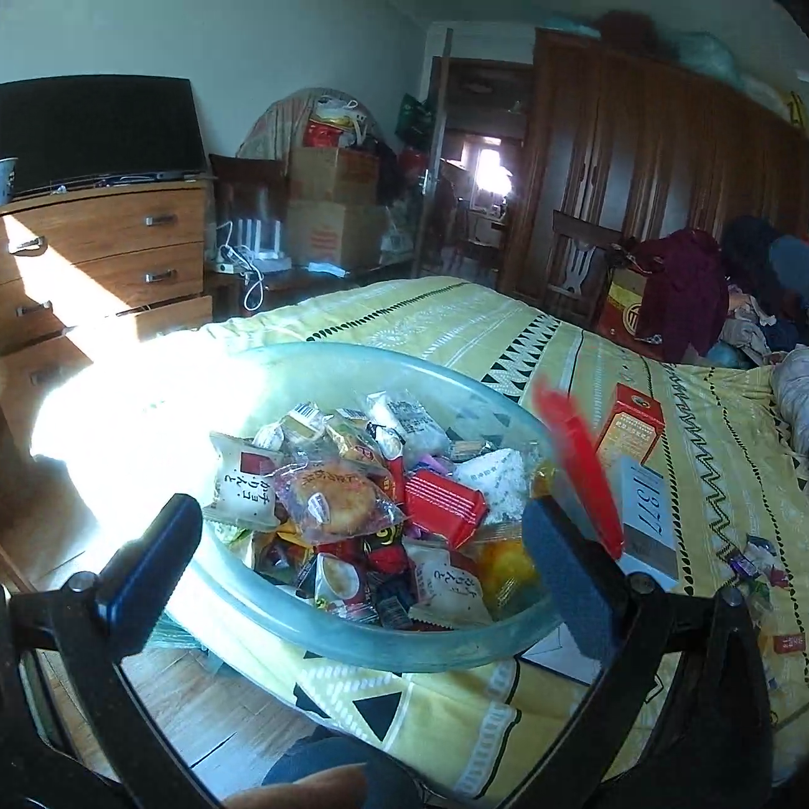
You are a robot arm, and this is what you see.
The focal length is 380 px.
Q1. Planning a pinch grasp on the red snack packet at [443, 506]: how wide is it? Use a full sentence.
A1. Edge to edge, the red snack packet at [443, 506] spans 0.039 m.

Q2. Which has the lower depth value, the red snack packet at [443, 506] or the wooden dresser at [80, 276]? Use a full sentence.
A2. Between the red snack packet at [443, 506] and the wooden dresser at [80, 276], the one that comes first in depth is the red snack packet.

